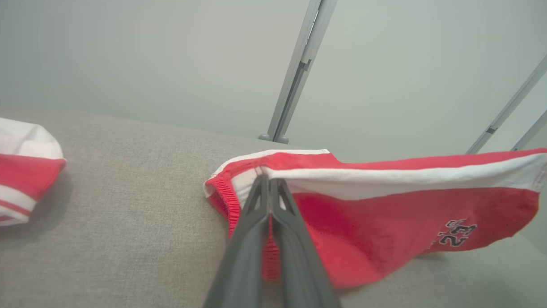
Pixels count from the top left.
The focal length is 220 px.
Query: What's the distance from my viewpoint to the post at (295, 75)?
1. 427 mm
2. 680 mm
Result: 2
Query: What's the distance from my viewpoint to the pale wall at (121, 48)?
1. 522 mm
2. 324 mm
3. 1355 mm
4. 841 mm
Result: 1
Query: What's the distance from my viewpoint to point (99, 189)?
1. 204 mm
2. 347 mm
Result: 1
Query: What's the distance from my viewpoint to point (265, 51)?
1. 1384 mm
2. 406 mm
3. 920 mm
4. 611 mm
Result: 4
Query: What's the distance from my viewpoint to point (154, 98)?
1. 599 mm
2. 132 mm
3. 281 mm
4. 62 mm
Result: 1
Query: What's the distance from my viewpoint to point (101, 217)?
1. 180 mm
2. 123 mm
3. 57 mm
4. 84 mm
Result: 1
